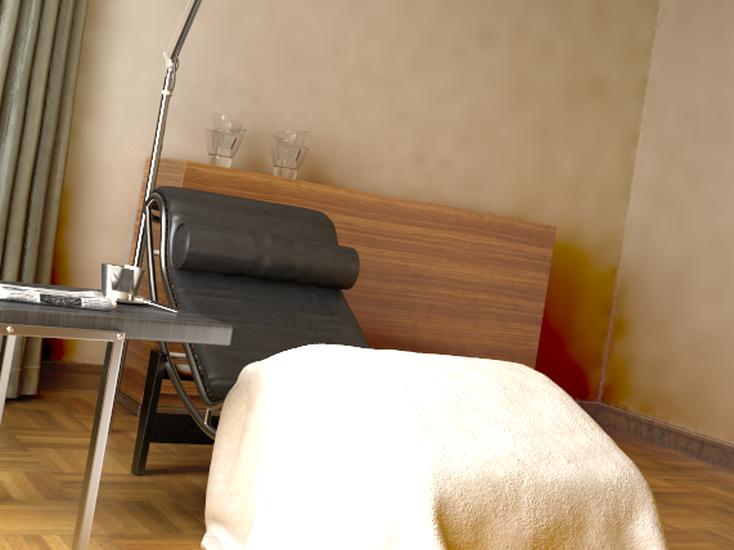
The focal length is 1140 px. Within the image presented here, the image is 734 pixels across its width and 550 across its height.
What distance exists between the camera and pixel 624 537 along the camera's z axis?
2.27 m

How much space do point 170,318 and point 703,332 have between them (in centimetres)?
325

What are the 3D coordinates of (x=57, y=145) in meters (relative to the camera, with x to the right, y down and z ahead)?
(-1.06, -0.45, 3.93)

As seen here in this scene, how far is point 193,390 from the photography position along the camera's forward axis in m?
4.08

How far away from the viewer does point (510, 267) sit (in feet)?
15.4

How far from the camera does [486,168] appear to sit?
5117 mm

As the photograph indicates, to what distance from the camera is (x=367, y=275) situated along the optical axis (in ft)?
14.3

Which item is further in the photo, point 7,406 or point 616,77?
point 616,77

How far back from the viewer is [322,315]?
3.38 m

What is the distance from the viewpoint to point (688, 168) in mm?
5242

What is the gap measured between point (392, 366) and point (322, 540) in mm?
377

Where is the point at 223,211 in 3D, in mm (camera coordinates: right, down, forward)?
(-431, -193, 3425)

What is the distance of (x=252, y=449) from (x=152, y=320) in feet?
1.34

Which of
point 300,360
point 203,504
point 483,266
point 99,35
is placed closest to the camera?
point 300,360

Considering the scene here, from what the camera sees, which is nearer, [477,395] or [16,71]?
[477,395]

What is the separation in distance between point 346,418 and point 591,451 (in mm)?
521

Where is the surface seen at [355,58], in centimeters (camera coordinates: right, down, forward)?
(-5, -91, 472)

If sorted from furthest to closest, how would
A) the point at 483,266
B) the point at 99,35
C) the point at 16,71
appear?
1. the point at 483,266
2. the point at 99,35
3. the point at 16,71

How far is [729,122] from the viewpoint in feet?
16.6

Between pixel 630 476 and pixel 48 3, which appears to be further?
pixel 48 3

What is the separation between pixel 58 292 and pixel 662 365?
3.50m

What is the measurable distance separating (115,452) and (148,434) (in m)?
0.28

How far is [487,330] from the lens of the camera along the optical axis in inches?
184
